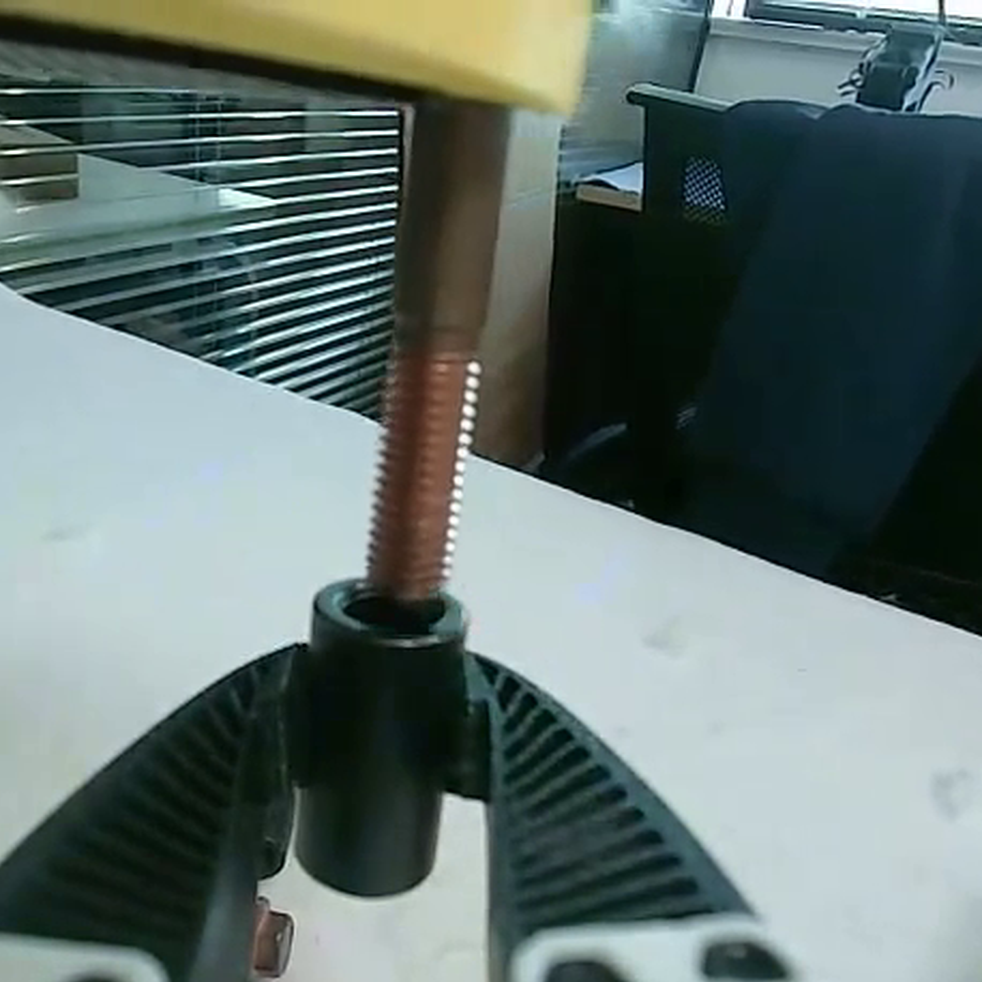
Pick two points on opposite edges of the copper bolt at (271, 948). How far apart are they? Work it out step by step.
Actual span ~ 1.6 cm
Opposite edges: (269, 977), (274, 911)
Apparent span = sqrt((274 - 269)**2 + (977 - 911)**2) = 66 px
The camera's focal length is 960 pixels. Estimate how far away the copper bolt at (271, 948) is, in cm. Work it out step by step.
Depth = focal length * actual span / apparent span = 960 * 1.6 / 66 = 23.3 cm
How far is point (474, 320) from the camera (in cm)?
11.2
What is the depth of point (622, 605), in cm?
41.8
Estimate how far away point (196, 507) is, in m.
0.449
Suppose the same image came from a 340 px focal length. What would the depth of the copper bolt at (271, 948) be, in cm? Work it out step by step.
Depth = focal length * actual span / apparent span = 340 * 1.6 / 66 = 8.2 cm
